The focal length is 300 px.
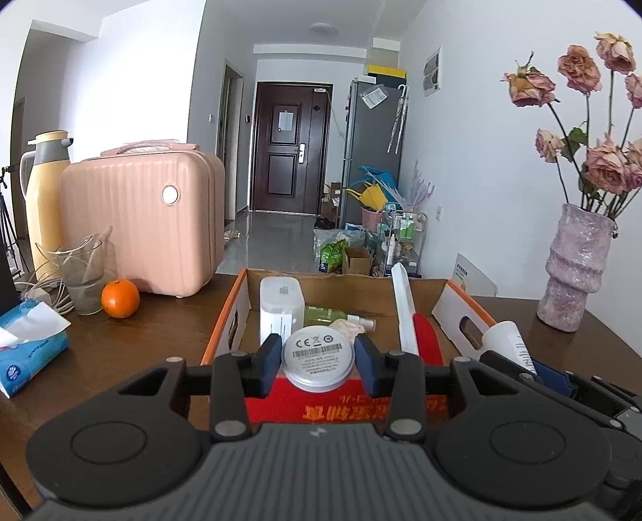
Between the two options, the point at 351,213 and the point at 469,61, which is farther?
the point at 351,213

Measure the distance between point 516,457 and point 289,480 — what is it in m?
0.045

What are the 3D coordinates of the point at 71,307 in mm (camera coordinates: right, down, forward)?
(-424, 69, 380)

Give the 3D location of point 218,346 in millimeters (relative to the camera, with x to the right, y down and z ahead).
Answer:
(-96, 76, 269)

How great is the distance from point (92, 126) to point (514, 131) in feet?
11.645

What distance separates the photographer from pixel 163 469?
0.042 meters

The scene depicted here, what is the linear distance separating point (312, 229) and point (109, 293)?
3.678 m

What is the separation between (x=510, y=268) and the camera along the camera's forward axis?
39.02 inches

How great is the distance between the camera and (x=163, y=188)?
1.263 ft

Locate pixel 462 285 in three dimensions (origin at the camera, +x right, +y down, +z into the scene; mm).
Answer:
(696, 90, 1349)

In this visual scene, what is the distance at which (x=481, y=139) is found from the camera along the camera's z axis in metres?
1.222

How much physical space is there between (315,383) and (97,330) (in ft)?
1.299

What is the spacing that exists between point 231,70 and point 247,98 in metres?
0.842

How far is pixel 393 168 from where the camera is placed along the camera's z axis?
2856mm

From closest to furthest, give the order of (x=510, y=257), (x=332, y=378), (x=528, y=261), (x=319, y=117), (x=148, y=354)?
(x=332, y=378), (x=148, y=354), (x=528, y=261), (x=510, y=257), (x=319, y=117)

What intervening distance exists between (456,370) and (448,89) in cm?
205.0

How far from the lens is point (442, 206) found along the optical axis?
171.7 centimetres

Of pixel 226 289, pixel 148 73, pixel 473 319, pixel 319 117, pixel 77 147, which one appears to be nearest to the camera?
pixel 473 319

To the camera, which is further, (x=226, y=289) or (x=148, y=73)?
(x=148, y=73)

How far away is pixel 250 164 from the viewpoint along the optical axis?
14.693 ft

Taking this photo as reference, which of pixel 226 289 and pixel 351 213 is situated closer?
pixel 226 289

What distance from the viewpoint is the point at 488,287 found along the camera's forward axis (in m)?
1.126

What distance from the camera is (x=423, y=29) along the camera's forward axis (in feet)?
6.230
